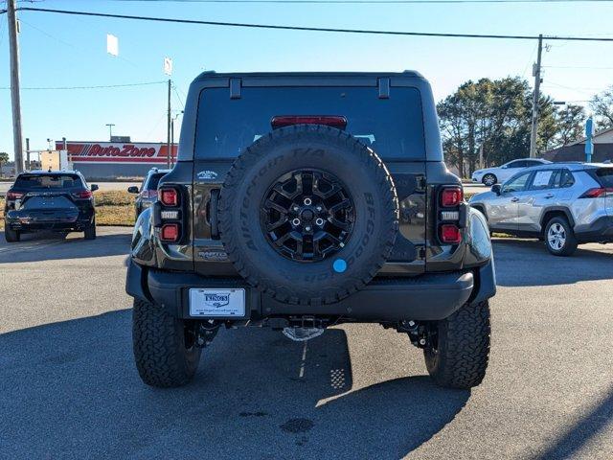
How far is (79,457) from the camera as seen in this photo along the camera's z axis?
283 centimetres

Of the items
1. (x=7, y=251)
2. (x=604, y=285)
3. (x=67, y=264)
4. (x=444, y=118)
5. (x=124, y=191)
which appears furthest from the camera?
(x=444, y=118)

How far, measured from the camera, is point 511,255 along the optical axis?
989cm

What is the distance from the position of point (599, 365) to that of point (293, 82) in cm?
306

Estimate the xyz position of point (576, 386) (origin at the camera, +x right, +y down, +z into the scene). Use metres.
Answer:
(1.82, 1.06, 3.78)

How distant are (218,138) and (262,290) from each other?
1118 millimetres

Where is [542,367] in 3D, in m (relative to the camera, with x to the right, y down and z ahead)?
(1.75, 1.02, 4.16)

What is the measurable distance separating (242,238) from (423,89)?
152 centimetres

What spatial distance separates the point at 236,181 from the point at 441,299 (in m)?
1.29

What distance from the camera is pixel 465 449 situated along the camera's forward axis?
115 inches

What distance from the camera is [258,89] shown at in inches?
139

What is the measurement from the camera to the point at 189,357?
12.5 feet

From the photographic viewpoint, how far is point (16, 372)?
4.05 meters

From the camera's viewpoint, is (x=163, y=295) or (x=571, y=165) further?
(x=571, y=165)

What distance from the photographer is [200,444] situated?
9.79 feet

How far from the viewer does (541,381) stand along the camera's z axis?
3871mm

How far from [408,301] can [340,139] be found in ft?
3.19

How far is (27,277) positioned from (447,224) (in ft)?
21.7

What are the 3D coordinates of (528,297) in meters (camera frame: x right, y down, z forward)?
(2.58, 0.79, 6.51)

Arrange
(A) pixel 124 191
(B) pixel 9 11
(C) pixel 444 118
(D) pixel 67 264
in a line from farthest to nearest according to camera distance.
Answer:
(C) pixel 444 118 > (A) pixel 124 191 > (B) pixel 9 11 > (D) pixel 67 264

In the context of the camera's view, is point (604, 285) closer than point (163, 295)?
No

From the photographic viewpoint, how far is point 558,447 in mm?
2936

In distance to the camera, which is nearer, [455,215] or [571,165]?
[455,215]
